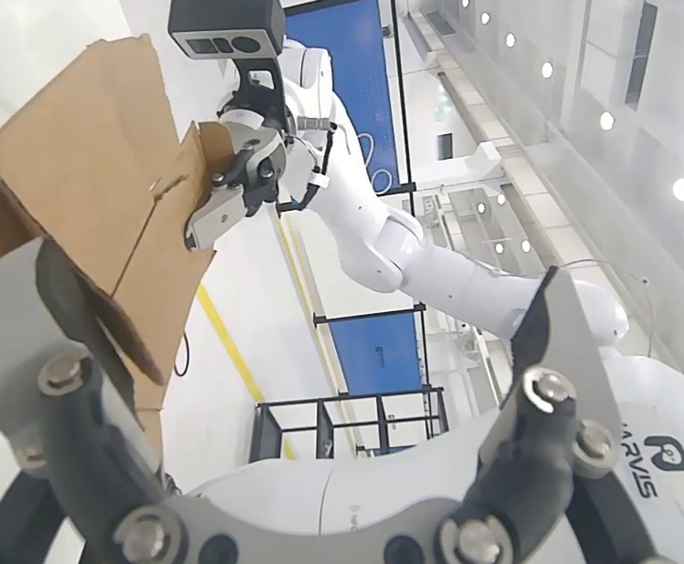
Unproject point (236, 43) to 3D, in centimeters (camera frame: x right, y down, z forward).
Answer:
(-6.5, -14.7, 25.5)

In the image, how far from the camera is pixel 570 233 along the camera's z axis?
18.366 feet

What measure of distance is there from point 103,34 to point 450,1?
775.2 cm

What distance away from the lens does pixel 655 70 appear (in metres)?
4.12

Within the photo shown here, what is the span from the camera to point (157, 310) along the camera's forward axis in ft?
0.69

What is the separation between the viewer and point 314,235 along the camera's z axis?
4054 mm

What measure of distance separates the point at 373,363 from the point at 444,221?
106.18 inches

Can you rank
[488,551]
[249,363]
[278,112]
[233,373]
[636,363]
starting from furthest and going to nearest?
1. [249,363]
2. [233,373]
3. [636,363]
4. [278,112]
5. [488,551]

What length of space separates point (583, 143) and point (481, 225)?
5.424 ft

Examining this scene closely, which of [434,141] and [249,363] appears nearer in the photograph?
[249,363]

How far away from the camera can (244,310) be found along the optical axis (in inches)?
103.80

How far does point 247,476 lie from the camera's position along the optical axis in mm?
606

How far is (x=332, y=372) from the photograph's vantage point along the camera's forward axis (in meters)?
4.59

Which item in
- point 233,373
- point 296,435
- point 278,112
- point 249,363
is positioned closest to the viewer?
point 278,112

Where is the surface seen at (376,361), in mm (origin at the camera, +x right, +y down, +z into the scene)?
(341, 788, 4432)

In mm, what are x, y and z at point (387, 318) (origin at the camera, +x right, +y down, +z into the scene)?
(425, 334, 4173)

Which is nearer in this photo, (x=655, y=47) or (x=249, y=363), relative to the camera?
(x=249, y=363)

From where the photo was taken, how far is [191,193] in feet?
0.86

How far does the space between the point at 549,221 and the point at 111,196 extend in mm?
6255

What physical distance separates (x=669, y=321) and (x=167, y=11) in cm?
523.3

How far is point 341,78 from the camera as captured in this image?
9.615 ft

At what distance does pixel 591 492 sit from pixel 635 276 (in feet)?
18.83

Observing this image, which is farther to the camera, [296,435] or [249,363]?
[296,435]
